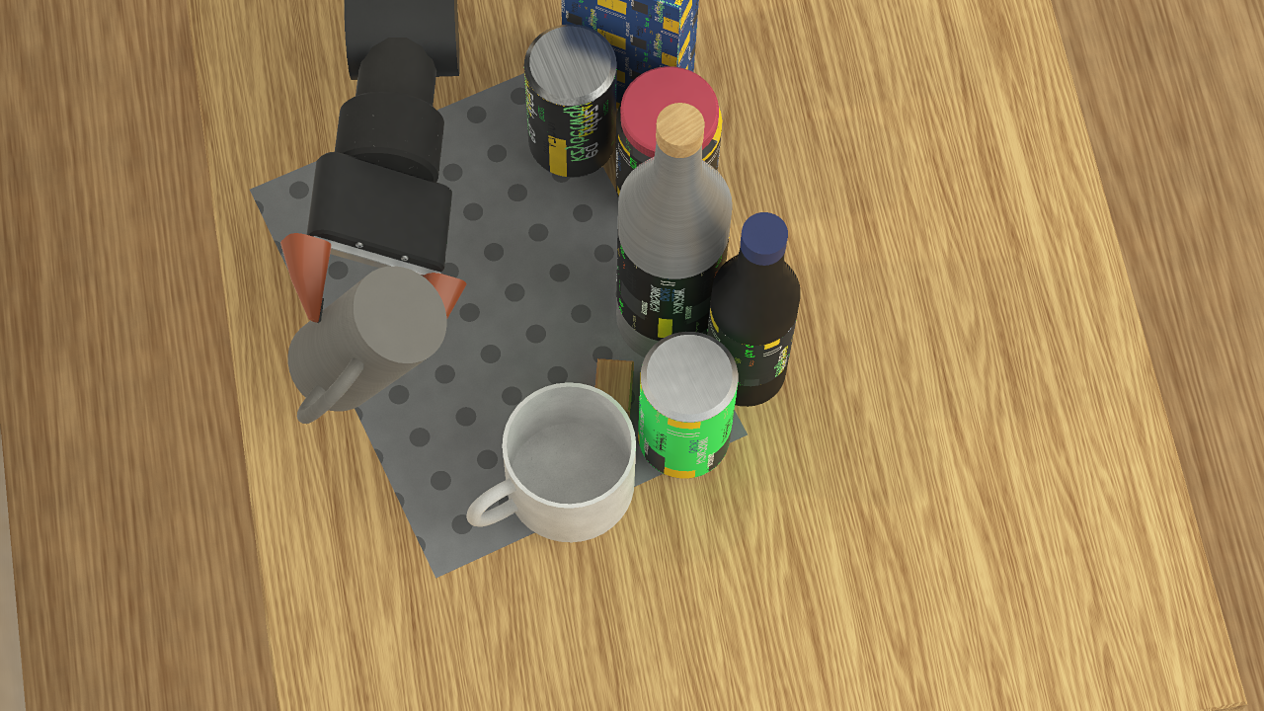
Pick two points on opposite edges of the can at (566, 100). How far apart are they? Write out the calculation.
True span ≈ 6.4 cm
Edge pixels: (526, 100), (615, 100)
Span in the image = 615 - 526 = 89 px
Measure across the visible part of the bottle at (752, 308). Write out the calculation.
True span ≈ 5.8 cm
Edge pixels: (711, 301), (796, 316)
Span in the image = √((796 - 711)² + (316 - 301)²) = 86 px
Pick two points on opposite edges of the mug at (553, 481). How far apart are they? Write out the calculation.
True span ≈ 11.0 cm
Edge pixels: (544, 536), (571, 383)
Span in the image = √((571 - 544)² + (536 - 383)²) = 155 px
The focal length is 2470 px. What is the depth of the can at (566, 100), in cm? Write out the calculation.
Depth = focal length · true span / span in the image = 2470 · 6.4 / 89 = 177.6 cm
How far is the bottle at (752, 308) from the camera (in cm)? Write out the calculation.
Depth = focal length · true span / span in the image = 2470 · 5.8 / 86 = 166.6 cm
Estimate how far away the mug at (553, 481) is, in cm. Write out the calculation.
Depth = focal length · true span / span in the image = 2470 · 11.0 / 155 = 175.3 cm
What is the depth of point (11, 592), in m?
2.584
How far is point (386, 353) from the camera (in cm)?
161.0
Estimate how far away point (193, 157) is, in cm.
280.3
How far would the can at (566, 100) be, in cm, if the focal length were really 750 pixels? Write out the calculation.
Depth = focal length · true span / span in the image = 750 · 6.4 / 89 = 53.9 cm
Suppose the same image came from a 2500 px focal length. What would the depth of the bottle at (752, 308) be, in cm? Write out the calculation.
Depth = focal length · true span / span in the image = 2500 · 5.8 / 86 = 168.6 cm
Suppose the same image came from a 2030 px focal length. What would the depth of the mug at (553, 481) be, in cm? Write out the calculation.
Depth = focal length · true span / span in the image = 2030 · 11.0 / 155 = 144.1 cm
